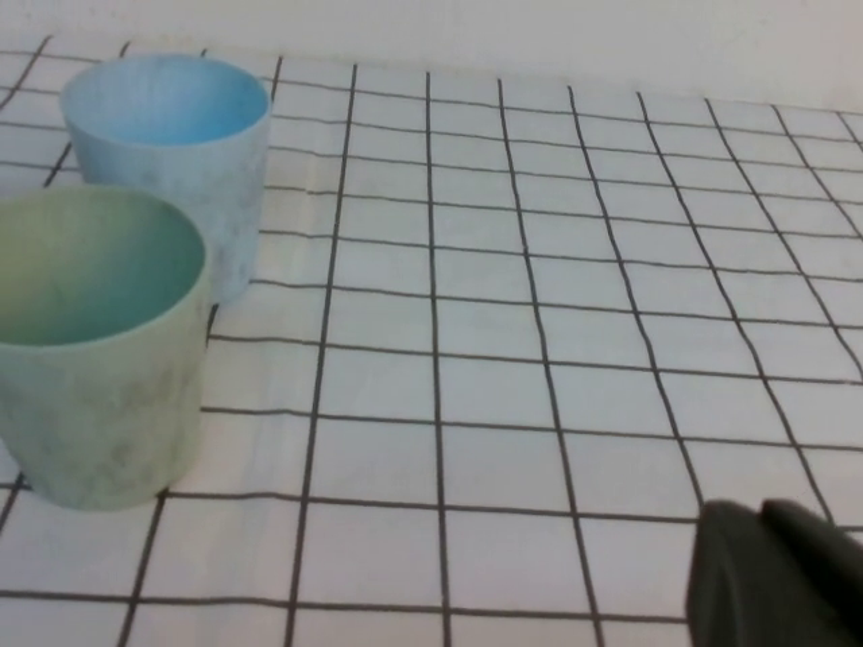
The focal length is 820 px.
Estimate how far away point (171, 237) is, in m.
0.27
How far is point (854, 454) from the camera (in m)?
0.34
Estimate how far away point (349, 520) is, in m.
0.28
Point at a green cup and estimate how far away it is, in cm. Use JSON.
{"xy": [96, 345], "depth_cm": 21.3}
